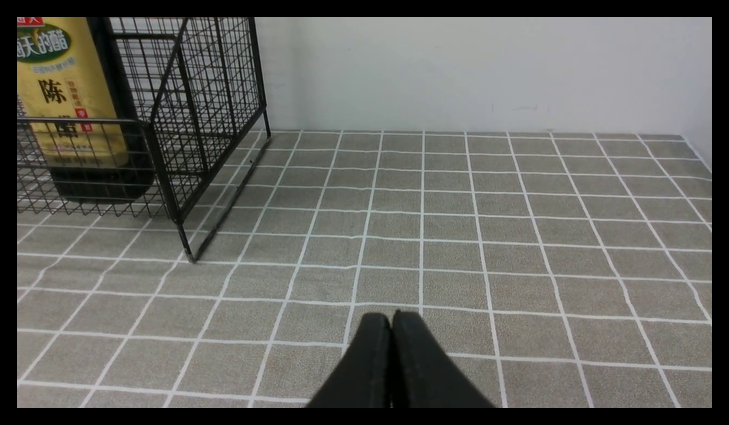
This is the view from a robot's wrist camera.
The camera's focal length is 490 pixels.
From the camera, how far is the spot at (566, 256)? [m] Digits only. 0.392
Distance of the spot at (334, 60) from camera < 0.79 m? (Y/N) Y
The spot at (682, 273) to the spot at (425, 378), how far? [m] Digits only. 0.365
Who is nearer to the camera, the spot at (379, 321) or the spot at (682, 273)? spot at (379, 321)
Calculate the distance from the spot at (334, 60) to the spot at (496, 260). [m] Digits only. 0.300
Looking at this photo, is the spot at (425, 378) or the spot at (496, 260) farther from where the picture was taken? spot at (496, 260)
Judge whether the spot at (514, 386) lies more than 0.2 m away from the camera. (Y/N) Y
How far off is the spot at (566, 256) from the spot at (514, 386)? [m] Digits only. 0.137
